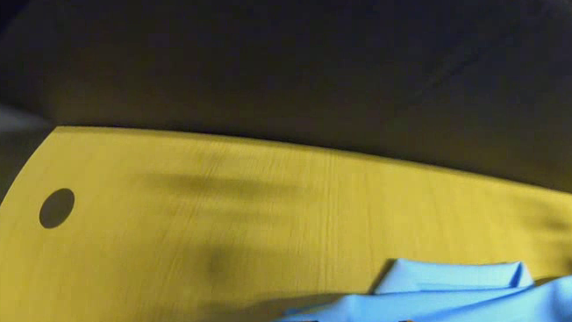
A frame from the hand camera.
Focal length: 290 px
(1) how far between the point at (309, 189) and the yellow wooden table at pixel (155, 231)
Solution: The distance is about 15.2 cm.
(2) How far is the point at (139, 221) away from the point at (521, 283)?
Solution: Estimated: 37.4 cm.
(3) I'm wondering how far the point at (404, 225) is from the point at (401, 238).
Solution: Around 1.7 cm, point to point.
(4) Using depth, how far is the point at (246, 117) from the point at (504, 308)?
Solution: Around 31.5 cm, point to point.
